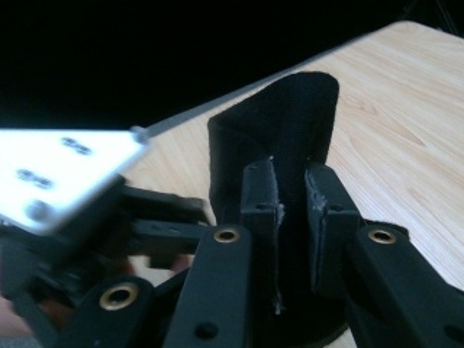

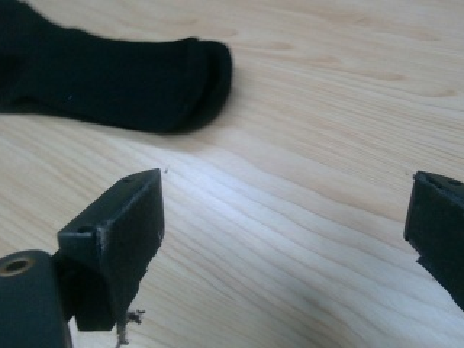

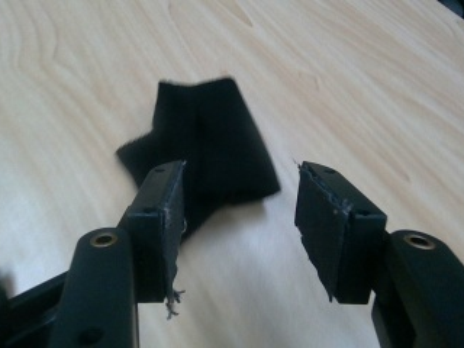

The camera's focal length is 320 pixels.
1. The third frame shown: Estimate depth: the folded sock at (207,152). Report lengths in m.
~0.163 meters
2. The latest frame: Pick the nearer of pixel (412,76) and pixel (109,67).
pixel (109,67)
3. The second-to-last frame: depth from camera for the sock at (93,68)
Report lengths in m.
~0.226 meters
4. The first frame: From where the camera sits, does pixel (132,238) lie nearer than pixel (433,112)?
yes
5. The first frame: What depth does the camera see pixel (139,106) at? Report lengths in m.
~0.721 meters
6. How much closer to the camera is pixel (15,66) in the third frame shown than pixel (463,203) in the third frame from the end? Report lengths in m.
0.042 meters
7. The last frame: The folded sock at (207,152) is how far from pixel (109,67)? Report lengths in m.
~0.126 meters
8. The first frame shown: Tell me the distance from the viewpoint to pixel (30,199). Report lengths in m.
~0.133 meters
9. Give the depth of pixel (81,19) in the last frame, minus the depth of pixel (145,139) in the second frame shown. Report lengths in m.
0.052 meters
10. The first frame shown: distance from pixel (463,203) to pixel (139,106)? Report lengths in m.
~0.639 meters
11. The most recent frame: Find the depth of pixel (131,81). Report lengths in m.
~0.228 meters
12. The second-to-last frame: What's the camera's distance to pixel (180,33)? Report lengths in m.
~0.269 meters
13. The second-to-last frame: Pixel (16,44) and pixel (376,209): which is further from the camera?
pixel (16,44)
